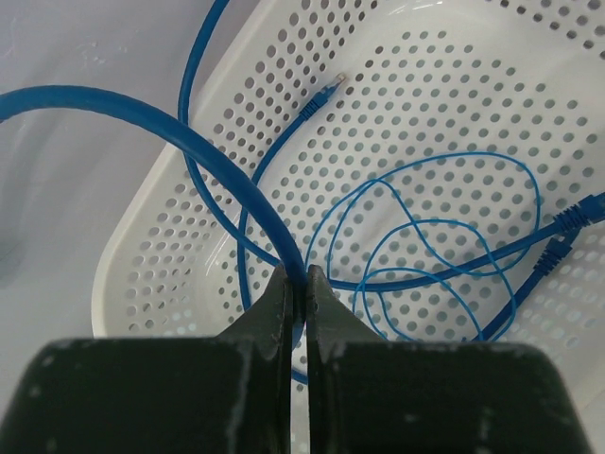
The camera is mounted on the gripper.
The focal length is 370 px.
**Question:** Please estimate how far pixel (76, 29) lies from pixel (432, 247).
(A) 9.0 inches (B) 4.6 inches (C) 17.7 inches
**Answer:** A

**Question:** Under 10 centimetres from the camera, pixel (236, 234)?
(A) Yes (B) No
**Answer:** B

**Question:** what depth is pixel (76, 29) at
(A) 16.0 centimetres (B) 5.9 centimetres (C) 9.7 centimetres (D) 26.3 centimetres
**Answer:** A

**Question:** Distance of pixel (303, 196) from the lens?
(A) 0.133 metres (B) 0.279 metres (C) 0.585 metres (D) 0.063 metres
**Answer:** B

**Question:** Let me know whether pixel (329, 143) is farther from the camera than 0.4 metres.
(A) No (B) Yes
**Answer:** A

